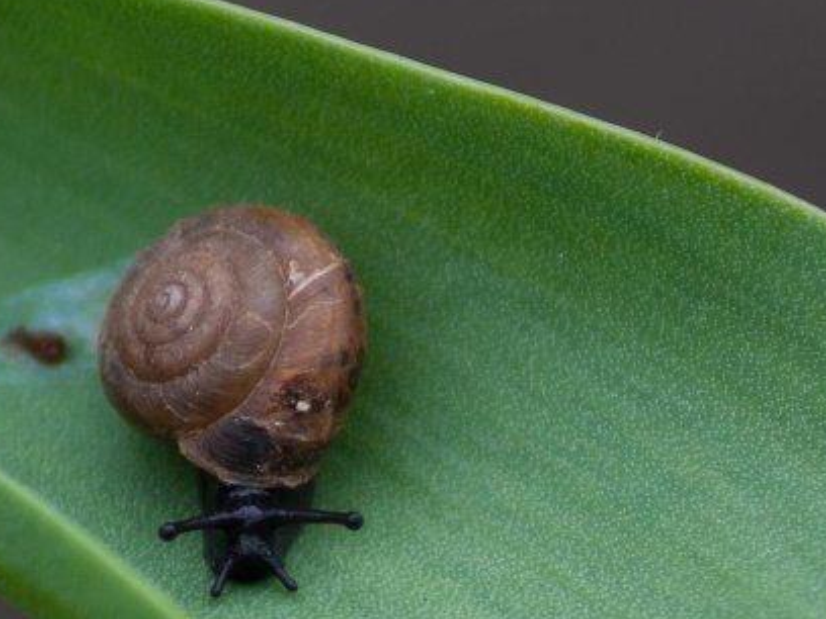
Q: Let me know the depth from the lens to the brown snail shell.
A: 9.9 centimeters
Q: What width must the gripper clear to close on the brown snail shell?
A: 1.0 centimeters
